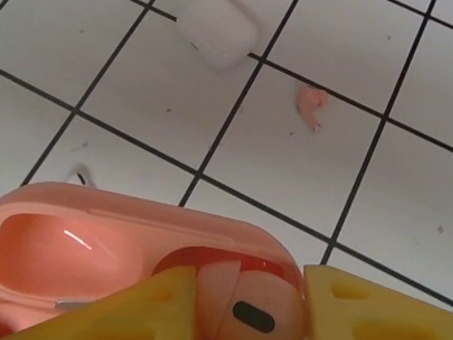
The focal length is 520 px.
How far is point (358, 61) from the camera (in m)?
0.394
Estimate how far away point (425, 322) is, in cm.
6.9
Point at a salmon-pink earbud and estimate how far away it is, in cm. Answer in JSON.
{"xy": [264, 315], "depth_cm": 8.2}
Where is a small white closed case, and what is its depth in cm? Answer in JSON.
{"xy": [219, 29], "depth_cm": 38.0}
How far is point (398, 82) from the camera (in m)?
0.388
